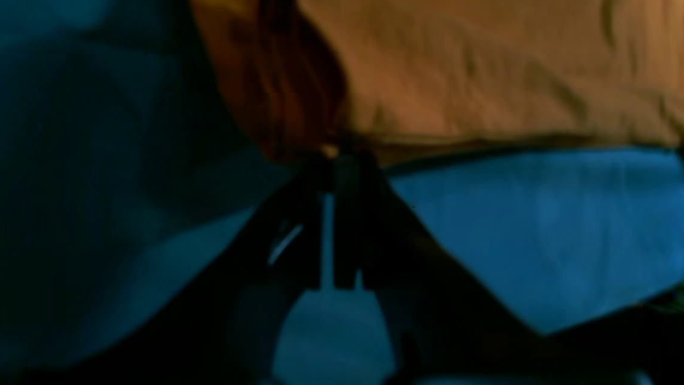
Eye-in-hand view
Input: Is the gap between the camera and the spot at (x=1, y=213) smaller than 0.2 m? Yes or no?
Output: yes
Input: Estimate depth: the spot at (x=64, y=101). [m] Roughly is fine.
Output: about 0.12 m
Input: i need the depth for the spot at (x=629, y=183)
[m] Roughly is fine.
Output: about 0.27 m
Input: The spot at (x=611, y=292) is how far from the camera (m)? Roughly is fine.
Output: about 0.26 m
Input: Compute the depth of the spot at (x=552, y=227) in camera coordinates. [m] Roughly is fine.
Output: about 0.23 m
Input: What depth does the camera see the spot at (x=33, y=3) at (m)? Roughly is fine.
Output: about 0.11 m
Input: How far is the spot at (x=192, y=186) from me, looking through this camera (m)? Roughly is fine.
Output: about 0.13 m
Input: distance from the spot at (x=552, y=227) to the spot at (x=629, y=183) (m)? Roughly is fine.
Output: about 0.10 m
